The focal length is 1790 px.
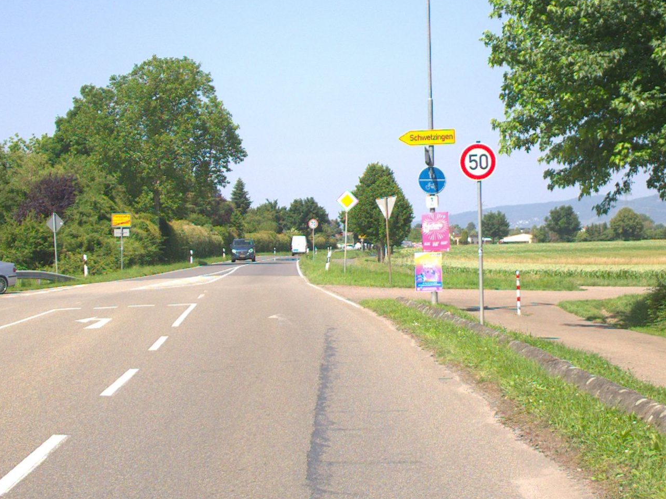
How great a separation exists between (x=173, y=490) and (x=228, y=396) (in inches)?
218

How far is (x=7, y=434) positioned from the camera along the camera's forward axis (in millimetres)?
12945

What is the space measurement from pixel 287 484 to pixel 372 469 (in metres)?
0.95

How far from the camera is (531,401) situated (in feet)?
49.4

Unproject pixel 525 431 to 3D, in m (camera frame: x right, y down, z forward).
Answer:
(1.43, 1.35, 13.28)

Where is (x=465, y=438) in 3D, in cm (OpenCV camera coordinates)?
(96, 135, 1286)

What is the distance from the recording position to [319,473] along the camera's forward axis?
1109 centimetres

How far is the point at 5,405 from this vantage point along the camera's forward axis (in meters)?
15.0

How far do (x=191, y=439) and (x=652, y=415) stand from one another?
324cm

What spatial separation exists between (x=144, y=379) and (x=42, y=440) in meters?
4.91

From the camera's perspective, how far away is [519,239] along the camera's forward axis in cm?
2846

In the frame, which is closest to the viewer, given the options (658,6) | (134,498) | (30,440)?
(134,498)

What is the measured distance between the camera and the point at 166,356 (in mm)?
20427

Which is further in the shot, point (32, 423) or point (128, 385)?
point (128, 385)

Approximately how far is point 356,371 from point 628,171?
16.3 m

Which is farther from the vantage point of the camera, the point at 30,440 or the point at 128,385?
the point at 128,385

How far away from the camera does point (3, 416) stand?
14170 mm

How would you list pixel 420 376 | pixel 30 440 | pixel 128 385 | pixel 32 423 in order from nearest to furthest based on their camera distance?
1. pixel 30 440
2. pixel 32 423
3. pixel 128 385
4. pixel 420 376

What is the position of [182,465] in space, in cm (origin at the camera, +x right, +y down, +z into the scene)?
(-96, 136, 1135)

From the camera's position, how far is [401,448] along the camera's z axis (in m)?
12.3

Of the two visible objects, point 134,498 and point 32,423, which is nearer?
point 134,498

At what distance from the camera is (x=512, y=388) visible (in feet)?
53.5

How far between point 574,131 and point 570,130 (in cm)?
169
